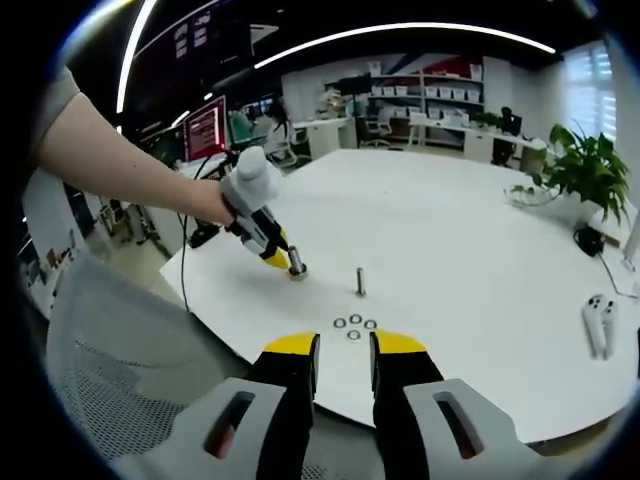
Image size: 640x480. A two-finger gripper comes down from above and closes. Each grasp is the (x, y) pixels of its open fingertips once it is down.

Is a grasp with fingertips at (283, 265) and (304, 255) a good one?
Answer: Yes

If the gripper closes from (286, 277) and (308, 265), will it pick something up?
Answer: No

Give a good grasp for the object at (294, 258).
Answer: [[280, 267], [311, 257]]

